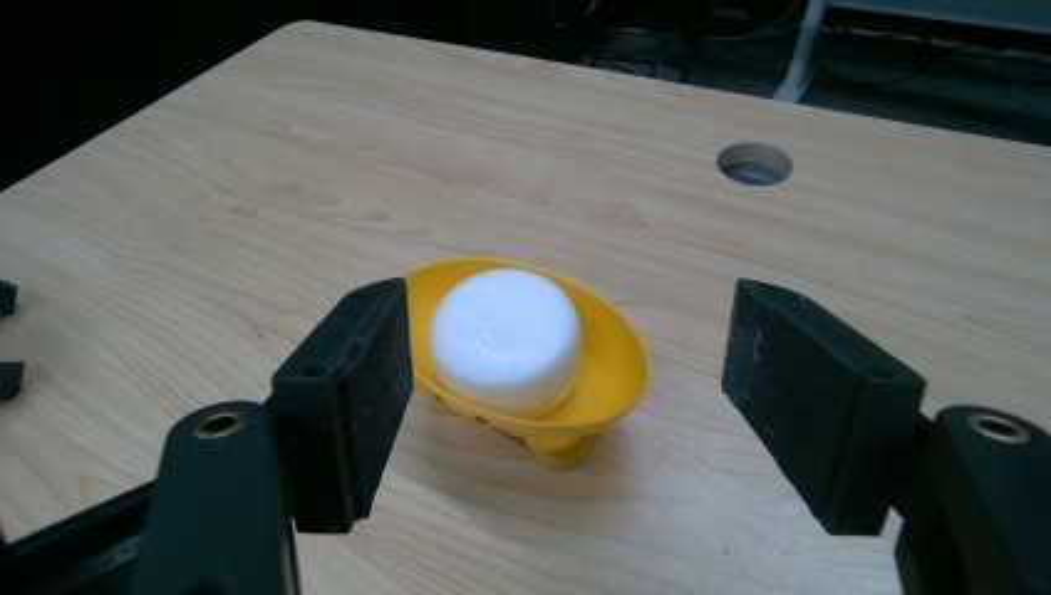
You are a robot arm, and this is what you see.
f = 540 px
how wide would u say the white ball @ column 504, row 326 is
6.1 centimeters.
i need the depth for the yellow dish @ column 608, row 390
22.7 centimeters.
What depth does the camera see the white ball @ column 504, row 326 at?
22.4 centimeters.
